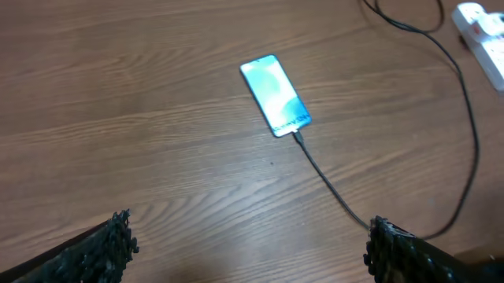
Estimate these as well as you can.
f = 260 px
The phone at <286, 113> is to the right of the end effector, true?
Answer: yes
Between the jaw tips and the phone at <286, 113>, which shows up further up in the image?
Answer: The phone at <286, 113> is further up in the image.
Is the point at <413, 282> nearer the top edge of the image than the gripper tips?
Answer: No.
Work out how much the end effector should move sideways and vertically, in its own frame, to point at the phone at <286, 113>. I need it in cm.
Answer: It's 6.0cm right and 8.5cm down.
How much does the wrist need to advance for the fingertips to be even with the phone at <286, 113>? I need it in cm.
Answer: 36.7cm from the fingertips.
